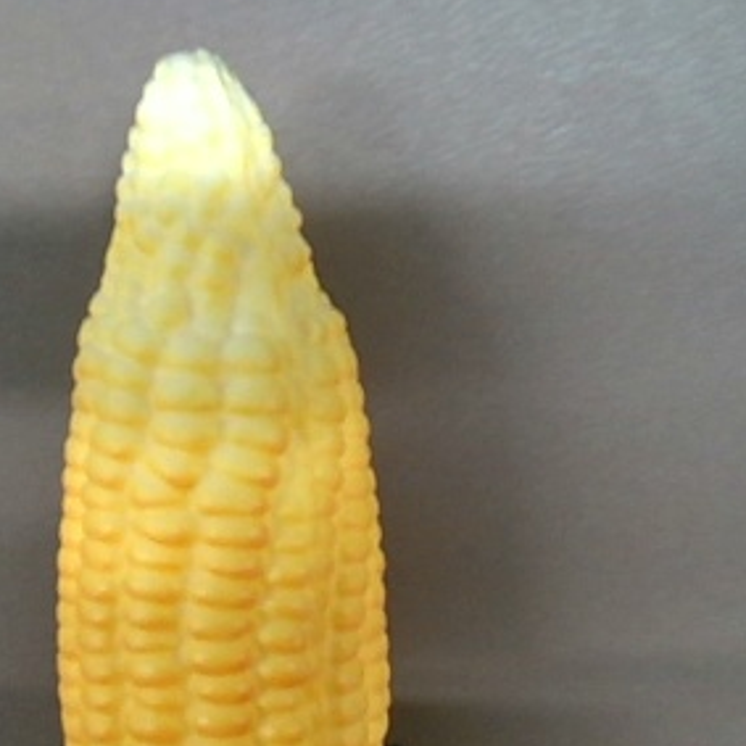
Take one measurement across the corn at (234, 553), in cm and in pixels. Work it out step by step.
True size ~ 4.1 cm
Edges: (59, 553), (380, 553)
Size in pixels = 380 - 59 = 321 px
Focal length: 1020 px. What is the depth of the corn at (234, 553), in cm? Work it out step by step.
Depth = focal length * true size / size in pixels = 1020 * 4.1 / 321 = 13.0 cm
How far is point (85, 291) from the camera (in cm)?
15.3
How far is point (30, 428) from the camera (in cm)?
16.0
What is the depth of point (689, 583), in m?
0.16
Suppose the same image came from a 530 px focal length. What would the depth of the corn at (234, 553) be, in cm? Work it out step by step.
Depth = focal length * true size / size in pixels = 530 * 4.1 / 321 = 6.8 cm
